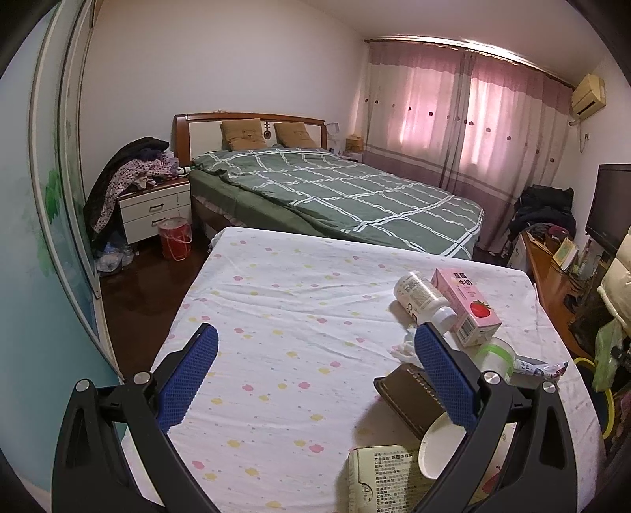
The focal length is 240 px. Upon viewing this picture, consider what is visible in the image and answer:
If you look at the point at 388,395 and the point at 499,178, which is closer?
the point at 388,395

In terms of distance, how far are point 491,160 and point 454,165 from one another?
0.505 metres

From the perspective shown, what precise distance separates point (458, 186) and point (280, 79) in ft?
7.989

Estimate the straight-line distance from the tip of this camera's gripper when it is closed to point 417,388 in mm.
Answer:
95

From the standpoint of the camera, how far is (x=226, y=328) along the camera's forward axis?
0.239 metres

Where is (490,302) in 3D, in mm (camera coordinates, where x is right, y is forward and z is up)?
(299, 324, -70)

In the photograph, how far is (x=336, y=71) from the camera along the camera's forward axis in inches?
99.71

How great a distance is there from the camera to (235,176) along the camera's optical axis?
150.8 cm

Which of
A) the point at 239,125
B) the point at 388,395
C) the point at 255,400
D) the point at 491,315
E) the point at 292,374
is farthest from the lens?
the point at 239,125

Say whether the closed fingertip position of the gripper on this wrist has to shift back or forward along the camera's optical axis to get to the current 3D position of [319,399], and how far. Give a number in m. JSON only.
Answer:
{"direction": "forward", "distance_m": 0.056}

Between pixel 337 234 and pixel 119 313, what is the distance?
1313 mm

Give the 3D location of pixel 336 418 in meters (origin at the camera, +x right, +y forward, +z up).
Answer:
(0.020, 0.171, -0.132)

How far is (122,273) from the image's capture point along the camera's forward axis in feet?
4.420

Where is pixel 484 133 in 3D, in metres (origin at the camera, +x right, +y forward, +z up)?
(2.051, 2.075, 1.521)

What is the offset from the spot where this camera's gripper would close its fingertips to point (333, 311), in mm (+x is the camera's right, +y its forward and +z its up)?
(24, 153, -26)

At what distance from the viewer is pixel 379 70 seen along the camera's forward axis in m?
2.602

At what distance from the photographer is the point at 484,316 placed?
239 mm

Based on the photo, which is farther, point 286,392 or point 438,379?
point 286,392

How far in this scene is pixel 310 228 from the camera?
102.2 cm

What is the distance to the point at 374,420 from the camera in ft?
0.559

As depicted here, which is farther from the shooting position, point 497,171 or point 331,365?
point 497,171

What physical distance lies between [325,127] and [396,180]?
54.60 inches

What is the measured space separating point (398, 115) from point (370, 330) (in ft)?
11.090

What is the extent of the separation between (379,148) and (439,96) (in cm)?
116.1

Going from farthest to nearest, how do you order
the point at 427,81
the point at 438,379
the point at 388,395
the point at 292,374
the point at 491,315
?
the point at 427,81 → the point at 491,315 → the point at 292,374 → the point at 388,395 → the point at 438,379

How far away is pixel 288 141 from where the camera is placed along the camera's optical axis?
2364 mm

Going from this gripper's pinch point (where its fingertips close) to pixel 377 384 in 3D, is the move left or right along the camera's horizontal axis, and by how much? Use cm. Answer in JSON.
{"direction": "right", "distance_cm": 4.9}
